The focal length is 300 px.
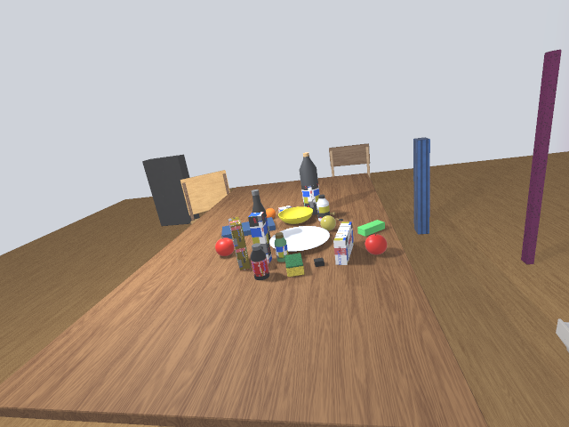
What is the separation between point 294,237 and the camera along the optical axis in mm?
1299

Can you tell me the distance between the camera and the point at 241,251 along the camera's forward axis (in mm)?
1068

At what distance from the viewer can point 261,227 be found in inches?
41.80

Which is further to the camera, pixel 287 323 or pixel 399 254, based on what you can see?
pixel 399 254

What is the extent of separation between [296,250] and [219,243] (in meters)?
0.311

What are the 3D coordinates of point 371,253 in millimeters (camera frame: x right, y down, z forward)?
(300, 137, 1042)

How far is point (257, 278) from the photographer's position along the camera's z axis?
3.305ft

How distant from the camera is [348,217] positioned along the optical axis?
1.439 metres

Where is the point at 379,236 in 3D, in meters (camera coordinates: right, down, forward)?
(0.326, 0.078, 1.038)

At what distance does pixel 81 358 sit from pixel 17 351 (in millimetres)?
1946

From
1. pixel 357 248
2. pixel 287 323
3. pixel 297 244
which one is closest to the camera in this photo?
pixel 287 323

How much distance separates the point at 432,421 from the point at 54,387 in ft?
2.611

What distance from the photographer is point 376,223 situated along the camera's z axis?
123.8 centimetres

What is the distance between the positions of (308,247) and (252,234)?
0.231m

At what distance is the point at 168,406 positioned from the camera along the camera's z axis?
59.7cm

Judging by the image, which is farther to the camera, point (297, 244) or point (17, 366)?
point (17, 366)

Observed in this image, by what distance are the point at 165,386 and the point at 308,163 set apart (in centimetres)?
110.0

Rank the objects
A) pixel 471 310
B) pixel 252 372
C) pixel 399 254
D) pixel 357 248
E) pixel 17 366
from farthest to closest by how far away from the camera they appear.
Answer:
pixel 17 366
pixel 471 310
pixel 357 248
pixel 399 254
pixel 252 372

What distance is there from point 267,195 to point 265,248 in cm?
101.0

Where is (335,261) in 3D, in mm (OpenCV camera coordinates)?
(174, 162, 1025)

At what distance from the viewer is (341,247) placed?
39.38 inches

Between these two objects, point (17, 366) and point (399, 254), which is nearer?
point (399, 254)

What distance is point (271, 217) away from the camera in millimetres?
1524
